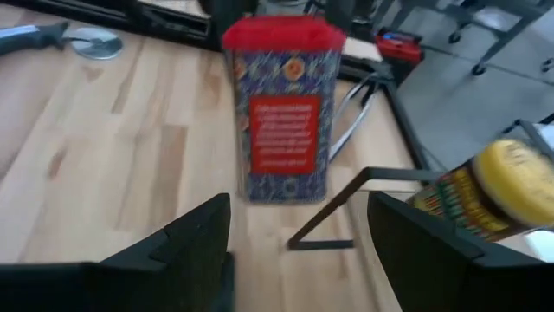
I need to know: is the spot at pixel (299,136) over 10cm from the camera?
Yes

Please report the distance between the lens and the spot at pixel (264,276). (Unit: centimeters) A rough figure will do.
33cm

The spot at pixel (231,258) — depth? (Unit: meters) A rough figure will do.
0.25m

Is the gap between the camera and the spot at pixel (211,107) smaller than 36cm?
No

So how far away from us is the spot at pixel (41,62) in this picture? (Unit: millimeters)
400mm

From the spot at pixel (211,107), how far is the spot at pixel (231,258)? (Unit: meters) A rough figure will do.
0.27m

